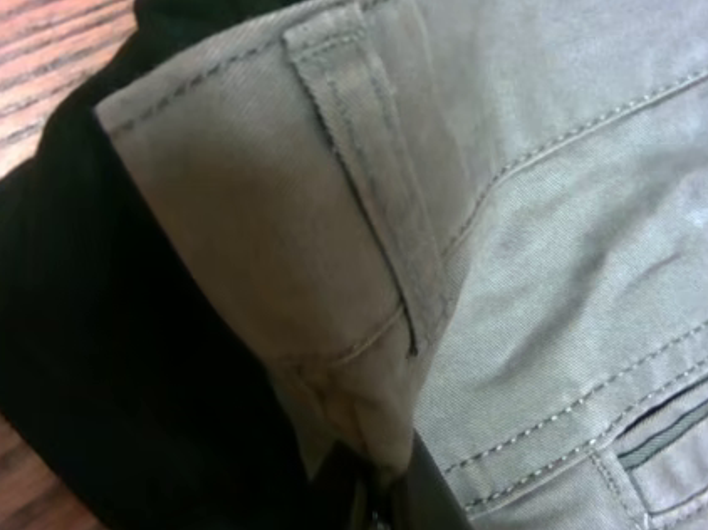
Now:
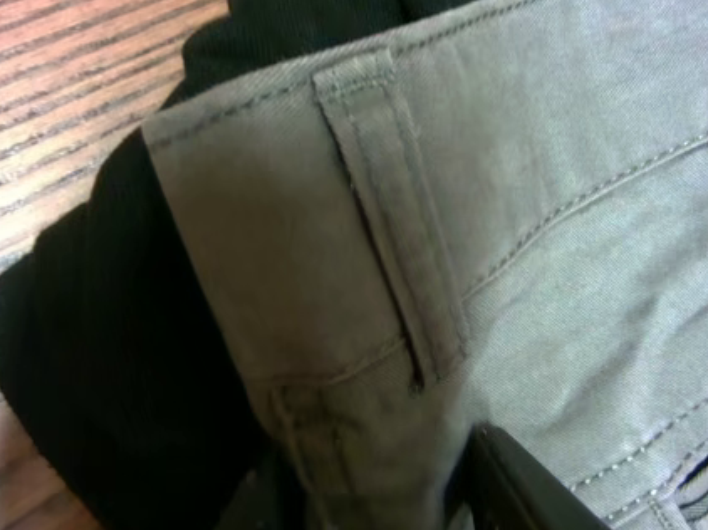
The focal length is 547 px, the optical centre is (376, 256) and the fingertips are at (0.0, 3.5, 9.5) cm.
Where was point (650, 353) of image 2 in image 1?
[598, 309]
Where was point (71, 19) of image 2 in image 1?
out of view
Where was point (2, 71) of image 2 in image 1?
out of view
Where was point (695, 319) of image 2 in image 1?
[645, 276]
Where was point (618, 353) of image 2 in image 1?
[565, 309]
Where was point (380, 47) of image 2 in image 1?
[347, 1]
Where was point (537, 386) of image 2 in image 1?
[483, 341]
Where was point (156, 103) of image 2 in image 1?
[109, 58]
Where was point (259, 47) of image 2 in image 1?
[211, 2]
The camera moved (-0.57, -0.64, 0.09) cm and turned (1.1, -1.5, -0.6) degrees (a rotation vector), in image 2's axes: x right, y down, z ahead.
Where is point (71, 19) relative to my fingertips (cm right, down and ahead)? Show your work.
In image 1: out of view, so can't triangulate
Depth ≈ 9.7 cm
Right of the camera = (x - centre x) * depth / focal length = (71 - 376) * 9.7 / 547 = -5.4 cm
Down from the camera = (y - centre y) * depth / focal length = (19 - 256) * 9.7 / 547 = -4.2 cm
Offset = (right, down, depth) - fingertips = (-5.4, -4.2, 9.7) - (0.0, 3.5, 9.5) = (-5.4, -7.7, 0.2) cm
Would the fingertips close on that exact spot? no
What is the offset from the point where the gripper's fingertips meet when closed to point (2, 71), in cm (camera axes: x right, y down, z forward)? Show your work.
In image 1: out of view, so can't triangulate
Depth ≈ 9.3 cm
Right of the camera = (x - centre x) * depth / focal length = (2 - 376) * 9.3 / 547 = -6.4 cm
Down from the camera = (y - centre y) * depth / focal length = (71 - 256) * 9.3 / 547 = -3.1 cm
Offset = (right, down, depth) - fingertips = (-6.4, -3.1, 9.3) - (0.0, 3.5, 9.5) = (-6.4, -6.6, -0.2) cm
Would the fingertips close on that exact spot? no
